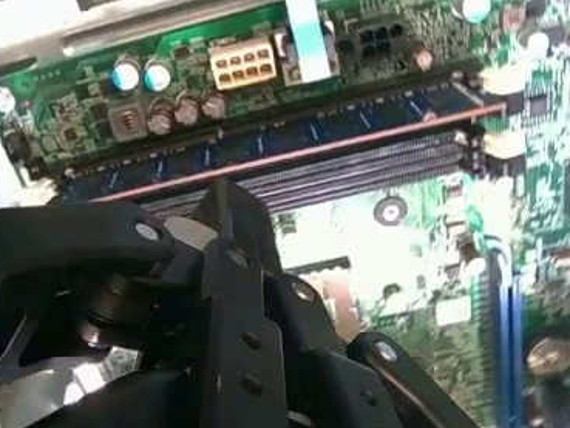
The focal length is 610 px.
Measured in 3D, the distance from point (50, 93) to point (192, 320) is 12.5 centimeters.
Point (50, 93) is at a depth of 19.2 centimeters.
The z-distance from the camera to point (102, 300) is 10.4 centimeters.
Looking at point (192, 320) and point (189, 166), what sits nearer the lens is point (192, 320).
Depth comparison of point (212, 390) and point (261, 229): the farther is point (261, 229).
Relative to the camera, point (454, 232) sits at a depth of 23.3 centimeters.
Between point (261, 229) and point (454, 232), the distance is 11.3 centimeters.
